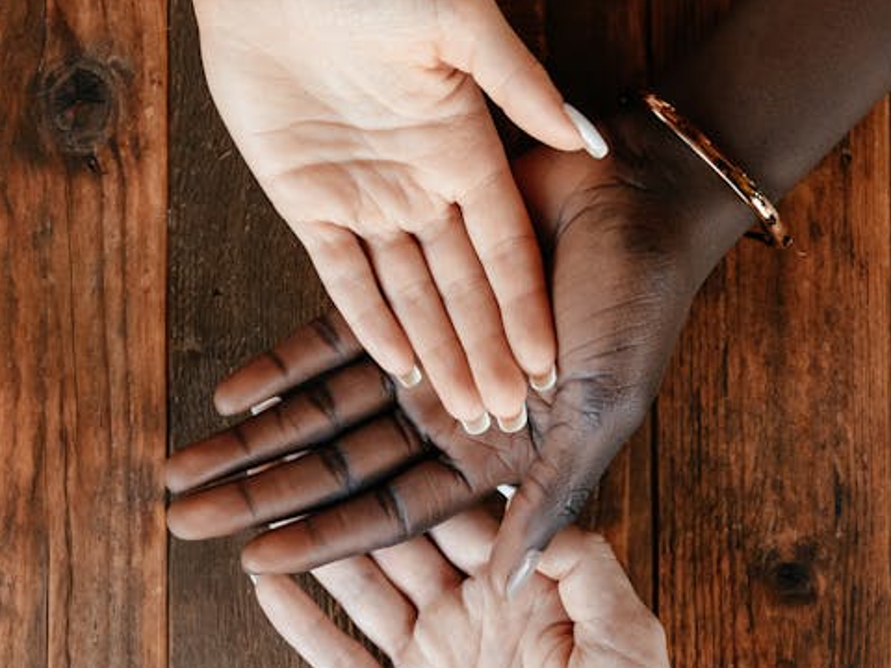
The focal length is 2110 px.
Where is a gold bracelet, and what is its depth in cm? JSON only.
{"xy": [721, 169], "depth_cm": 65.9}
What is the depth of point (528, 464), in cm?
65.8
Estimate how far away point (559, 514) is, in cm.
64.2
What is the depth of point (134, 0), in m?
0.705
